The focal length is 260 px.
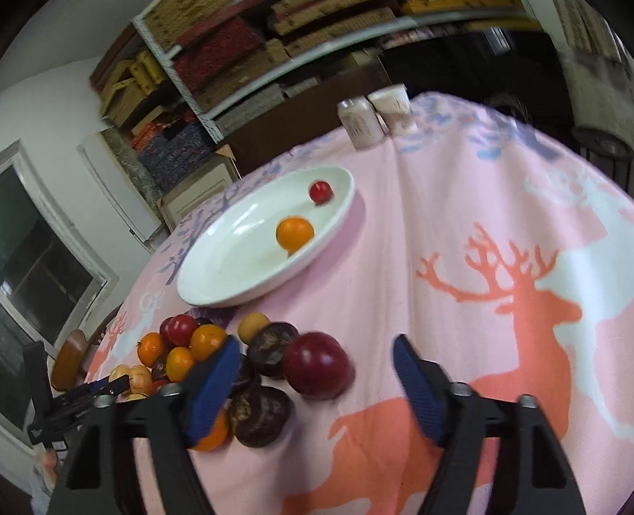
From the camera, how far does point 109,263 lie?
1093mm

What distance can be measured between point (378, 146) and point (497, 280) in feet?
1.121

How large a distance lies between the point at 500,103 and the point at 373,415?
128.2 cm

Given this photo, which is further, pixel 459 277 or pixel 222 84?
pixel 222 84

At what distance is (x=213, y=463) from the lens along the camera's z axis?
5.04 inches

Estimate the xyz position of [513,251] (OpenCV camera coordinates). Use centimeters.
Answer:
(13.8, -0.6, 14.0)

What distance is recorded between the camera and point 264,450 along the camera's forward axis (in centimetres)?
12.5

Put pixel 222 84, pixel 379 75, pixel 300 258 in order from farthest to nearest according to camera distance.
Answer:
pixel 222 84 > pixel 379 75 > pixel 300 258

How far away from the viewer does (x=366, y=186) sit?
314mm

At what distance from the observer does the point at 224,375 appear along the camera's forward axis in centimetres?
8.8

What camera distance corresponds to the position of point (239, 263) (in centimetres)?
31.2

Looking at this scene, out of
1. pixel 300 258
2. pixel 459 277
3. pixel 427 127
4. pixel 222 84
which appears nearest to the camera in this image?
pixel 459 277

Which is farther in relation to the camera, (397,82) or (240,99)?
(240,99)

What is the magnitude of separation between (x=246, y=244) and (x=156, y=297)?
0.231 metres

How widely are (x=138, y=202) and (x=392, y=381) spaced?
1.744m

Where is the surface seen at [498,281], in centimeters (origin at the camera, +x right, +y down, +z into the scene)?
(11.7, 1.4, 13.4)

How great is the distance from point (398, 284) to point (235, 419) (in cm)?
14.5

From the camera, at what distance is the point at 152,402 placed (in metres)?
0.058

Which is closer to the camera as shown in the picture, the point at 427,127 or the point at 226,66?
the point at 427,127

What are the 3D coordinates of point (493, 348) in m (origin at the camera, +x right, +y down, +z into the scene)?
(0.096, 0.048, 0.108)

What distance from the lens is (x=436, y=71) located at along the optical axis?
2.514 feet

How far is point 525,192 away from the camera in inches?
6.44

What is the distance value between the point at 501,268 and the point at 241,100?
53.62 inches
